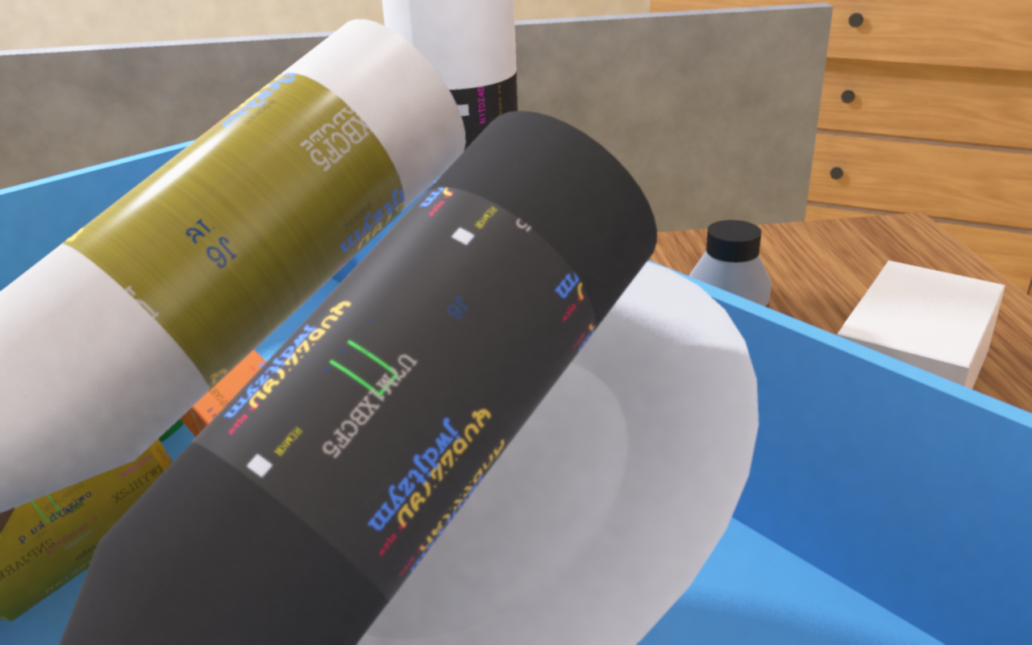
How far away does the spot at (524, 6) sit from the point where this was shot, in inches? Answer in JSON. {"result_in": 138.7}
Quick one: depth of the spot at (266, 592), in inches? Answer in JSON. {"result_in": 9.1}
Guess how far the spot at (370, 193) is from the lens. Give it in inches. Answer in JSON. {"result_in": 14.2}
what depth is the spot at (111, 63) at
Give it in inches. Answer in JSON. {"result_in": 35.4}
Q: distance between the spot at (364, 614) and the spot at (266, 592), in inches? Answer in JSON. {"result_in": 1.3}
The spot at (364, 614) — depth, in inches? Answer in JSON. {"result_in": 10.0}
